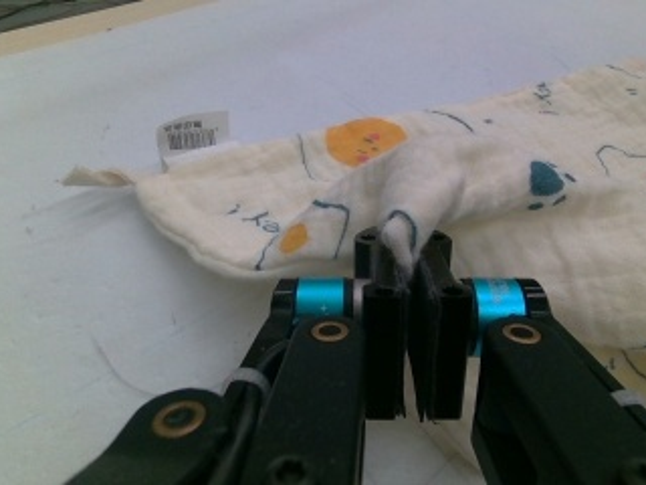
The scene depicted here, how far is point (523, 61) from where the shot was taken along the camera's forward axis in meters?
0.25

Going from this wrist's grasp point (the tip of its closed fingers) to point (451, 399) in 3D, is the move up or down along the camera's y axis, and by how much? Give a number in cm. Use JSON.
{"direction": "down", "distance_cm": 2.2}

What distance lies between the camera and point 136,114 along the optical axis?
0.21m

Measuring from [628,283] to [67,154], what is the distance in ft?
0.70

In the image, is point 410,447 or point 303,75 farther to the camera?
point 303,75

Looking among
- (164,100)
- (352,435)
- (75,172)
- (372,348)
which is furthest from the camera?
(164,100)

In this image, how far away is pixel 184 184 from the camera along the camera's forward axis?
16.1 centimetres

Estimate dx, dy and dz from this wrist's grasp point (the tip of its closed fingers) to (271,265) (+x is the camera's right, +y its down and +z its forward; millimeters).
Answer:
(-33, 0, 11)

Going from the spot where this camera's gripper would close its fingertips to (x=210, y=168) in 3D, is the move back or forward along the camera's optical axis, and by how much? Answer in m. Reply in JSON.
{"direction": "forward", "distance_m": 0.054}

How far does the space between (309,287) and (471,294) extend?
29 mm

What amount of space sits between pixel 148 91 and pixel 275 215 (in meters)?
0.12

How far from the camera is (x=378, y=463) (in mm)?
116

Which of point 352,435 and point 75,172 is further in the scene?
point 75,172

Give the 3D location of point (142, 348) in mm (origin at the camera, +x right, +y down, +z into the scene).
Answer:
(-55, 33, 138)

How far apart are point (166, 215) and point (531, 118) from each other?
0.582 feet

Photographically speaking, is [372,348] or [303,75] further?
[303,75]

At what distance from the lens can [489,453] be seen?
70 mm

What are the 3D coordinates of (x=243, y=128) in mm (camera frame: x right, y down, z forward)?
(-37, -53, 207)

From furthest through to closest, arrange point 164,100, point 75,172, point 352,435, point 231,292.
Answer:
point 164,100
point 75,172
point 231,292
point 352,435

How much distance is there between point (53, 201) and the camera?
0.581ft

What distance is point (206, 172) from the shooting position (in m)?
0.17

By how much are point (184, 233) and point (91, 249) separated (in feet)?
0.14

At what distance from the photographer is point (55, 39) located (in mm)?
260

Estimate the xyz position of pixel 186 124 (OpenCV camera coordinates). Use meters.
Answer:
(-0.053, -0.047, 0.176)

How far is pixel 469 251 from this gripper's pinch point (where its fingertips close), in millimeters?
21

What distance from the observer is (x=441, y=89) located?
0.754ft

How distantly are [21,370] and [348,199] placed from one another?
0.11 metres
